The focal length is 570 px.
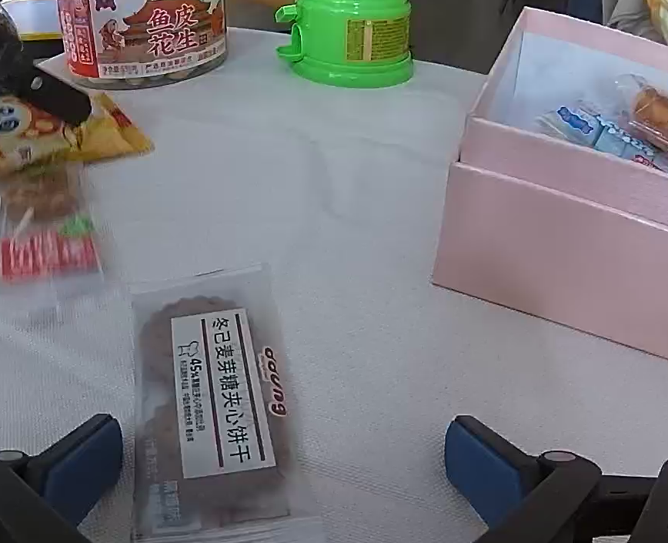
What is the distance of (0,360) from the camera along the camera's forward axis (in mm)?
167

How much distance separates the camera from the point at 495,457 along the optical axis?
10.9 centimetres

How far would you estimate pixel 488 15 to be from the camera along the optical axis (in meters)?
2.56

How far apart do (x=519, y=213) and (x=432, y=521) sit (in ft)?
0.32

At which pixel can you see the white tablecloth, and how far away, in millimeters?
(335, 202), 246 millimeters

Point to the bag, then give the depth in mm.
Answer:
[43,129], 246 mm

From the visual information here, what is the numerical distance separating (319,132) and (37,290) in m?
0.17

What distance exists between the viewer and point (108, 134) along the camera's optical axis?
0.27 m

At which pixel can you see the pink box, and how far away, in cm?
(651, 263), 16.6 cm

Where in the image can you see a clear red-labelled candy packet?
[47,240]

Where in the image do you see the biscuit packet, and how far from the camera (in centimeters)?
[216,410], 16.1 centimeters

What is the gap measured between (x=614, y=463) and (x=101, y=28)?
351mm

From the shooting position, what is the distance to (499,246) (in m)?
0.19

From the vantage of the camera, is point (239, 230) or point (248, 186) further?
point (248, 186)

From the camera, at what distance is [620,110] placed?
30.6 cm

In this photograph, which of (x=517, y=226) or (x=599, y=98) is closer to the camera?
(x=517, y=226)

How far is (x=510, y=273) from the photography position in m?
0.19

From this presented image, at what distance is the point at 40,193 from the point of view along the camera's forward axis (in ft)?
0.80

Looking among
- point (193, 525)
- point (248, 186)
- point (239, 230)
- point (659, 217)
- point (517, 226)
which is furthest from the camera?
point (248, 186)

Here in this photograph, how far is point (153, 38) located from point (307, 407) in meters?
0.27

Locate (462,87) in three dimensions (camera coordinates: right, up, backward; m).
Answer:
(0.087, 0.121, -0.361)

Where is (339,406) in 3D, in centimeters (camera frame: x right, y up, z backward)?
(0.2, -3.9, -16.5)
